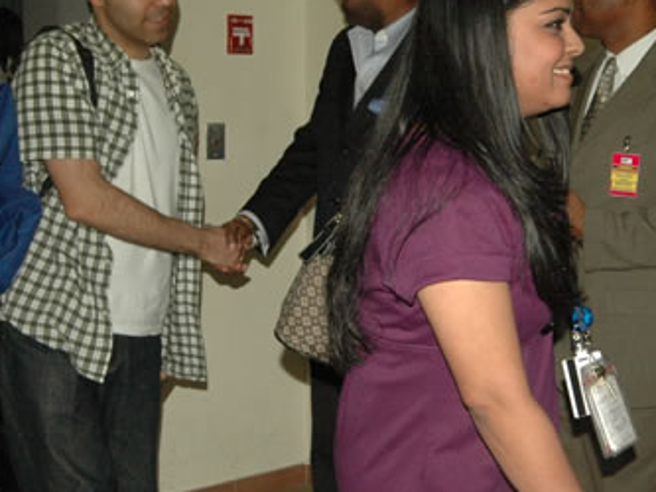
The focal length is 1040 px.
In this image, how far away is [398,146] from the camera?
5.14 ft

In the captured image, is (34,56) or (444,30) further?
(34,56)

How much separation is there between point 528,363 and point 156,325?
133cm

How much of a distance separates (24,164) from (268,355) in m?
1.87

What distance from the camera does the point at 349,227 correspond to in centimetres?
161

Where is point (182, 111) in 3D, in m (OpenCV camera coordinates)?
(-0.36, -0.34, 2.77)

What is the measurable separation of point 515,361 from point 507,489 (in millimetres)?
239

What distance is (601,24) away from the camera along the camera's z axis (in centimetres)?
267

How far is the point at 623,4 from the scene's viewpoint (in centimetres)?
261

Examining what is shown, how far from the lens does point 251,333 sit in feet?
13.6

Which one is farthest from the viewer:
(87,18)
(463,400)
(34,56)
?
(87,18)

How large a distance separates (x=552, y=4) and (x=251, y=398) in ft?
9.44

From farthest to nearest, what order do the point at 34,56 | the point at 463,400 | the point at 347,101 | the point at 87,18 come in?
the point at 87,18 → the point at 347,101 → the point at 34,56 → the point at 463,400

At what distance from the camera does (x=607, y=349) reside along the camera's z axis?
251cm

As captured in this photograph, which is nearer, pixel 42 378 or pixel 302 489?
pixel 42 378

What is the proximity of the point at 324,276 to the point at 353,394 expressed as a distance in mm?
410

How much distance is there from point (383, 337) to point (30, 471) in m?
1.28

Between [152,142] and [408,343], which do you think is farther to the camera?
[152,142]

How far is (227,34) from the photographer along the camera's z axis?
391cm

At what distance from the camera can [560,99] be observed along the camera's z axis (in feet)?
5.23

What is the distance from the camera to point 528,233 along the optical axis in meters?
1.48

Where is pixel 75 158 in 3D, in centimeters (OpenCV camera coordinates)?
(-55, -19, 243)

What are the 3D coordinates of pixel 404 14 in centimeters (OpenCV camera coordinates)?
(21, -64, 289)
